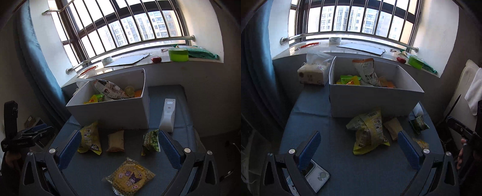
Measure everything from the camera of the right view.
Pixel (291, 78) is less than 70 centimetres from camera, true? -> Yes
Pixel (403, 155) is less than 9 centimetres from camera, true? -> No
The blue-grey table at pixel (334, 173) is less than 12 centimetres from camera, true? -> No
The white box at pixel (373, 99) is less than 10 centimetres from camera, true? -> No
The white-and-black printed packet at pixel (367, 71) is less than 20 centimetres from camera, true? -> No
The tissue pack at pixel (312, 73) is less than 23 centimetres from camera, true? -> No
